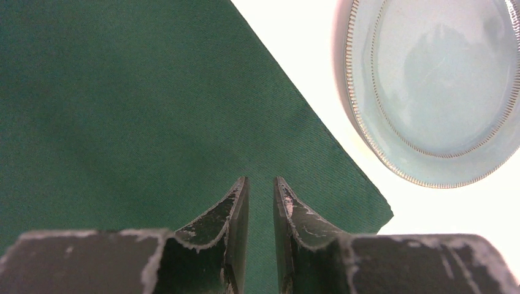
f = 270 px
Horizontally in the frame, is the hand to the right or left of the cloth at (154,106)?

Right.

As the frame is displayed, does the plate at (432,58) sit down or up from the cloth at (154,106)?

Up.

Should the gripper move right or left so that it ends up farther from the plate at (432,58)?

Left.

